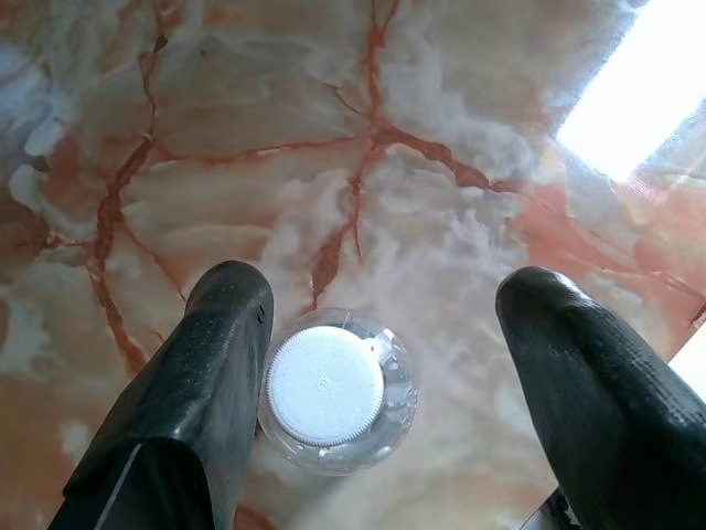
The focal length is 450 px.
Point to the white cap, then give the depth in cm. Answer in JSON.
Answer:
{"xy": [325, 384], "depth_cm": 10.4}

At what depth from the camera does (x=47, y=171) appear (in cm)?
28.6

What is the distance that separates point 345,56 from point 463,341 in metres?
0.202

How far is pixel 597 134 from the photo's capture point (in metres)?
0.278

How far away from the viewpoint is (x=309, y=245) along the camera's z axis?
26.3 centimetres

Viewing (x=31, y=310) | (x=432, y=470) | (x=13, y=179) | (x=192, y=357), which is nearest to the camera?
(x=192, y=357)

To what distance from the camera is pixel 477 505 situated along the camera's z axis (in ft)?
0.722

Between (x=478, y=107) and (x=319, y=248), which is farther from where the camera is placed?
(x=478, y=107)

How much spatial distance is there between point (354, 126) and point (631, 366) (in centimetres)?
24.8

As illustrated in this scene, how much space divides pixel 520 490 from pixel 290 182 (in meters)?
0.210

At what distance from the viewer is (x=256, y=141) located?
11.24 inches

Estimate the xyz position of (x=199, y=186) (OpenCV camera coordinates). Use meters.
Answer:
(-0.098, -0.048, 0.278)

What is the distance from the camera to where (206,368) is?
2.44 inches

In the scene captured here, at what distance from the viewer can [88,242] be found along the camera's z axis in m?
0.269

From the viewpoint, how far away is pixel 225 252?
0.866 feet

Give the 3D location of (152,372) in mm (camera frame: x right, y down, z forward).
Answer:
(-28, 15, 62)

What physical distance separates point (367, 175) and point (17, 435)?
24.1cm

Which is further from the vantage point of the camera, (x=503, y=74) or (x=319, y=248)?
(x=503, y=74)
